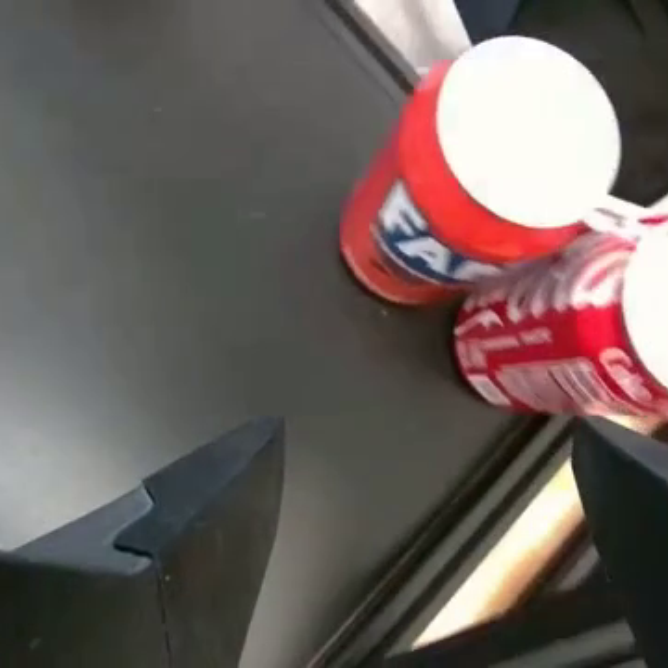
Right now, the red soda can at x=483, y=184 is 8 cm from the gripper tips.
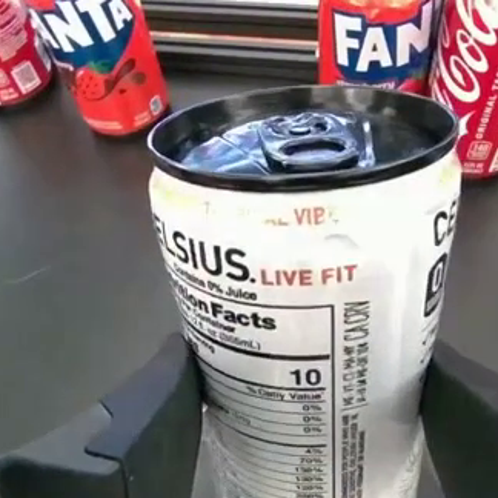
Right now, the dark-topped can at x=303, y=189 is 5 cm from the gripper tips.
